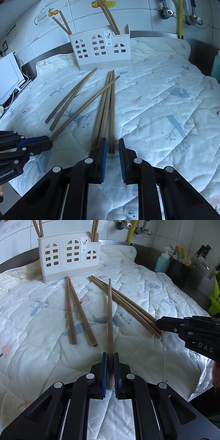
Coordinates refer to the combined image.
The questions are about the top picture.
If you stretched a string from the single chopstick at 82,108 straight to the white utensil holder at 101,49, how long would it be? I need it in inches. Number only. 8.3
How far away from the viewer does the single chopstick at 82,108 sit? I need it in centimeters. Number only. 19.0
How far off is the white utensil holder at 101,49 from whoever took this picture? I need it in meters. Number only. 0.284
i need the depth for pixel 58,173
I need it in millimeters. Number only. 59
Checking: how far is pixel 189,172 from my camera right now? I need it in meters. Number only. 0.078
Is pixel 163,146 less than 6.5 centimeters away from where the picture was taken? no
